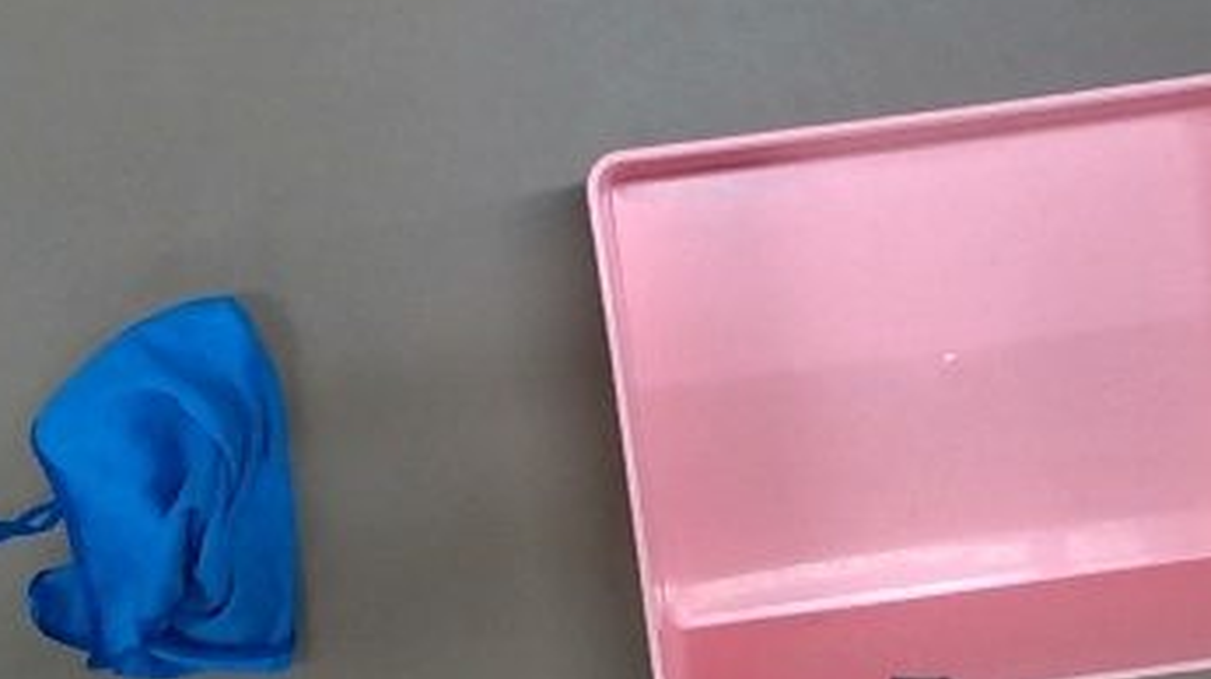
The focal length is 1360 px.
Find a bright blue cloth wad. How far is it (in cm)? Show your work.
Pixel: (169, 491)
Edges: (128, 330), (141, 676)
Size in pixels = √((141 - 128)² + (676 - 330)²) = 346 px
Actual size ≈ 16.4 cm
Depth = focal length · actual size / size in pixels = 1360 · 16.4 / 346 = 64.5 cm
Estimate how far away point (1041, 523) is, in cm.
65.1
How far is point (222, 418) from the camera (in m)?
0.622
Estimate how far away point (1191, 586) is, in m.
0.628
